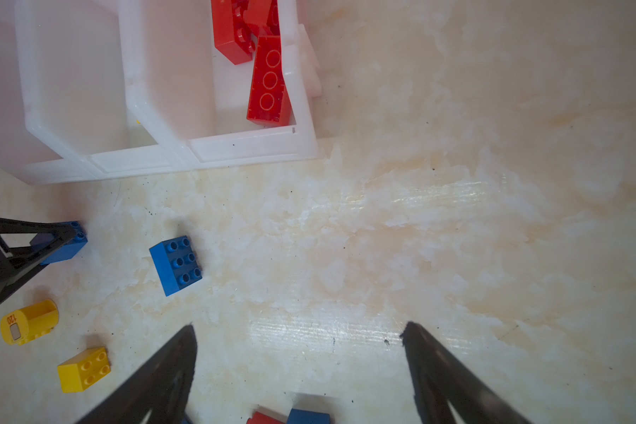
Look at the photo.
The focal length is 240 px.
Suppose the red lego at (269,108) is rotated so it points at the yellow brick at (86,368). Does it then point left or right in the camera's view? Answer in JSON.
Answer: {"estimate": "left"}
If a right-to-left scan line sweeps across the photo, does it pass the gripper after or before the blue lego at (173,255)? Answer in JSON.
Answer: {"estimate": "before"}
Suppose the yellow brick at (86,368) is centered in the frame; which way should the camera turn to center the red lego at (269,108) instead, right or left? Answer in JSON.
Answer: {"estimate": "right"}
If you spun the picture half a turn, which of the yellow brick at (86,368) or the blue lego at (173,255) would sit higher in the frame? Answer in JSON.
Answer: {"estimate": "the yellow brick"}
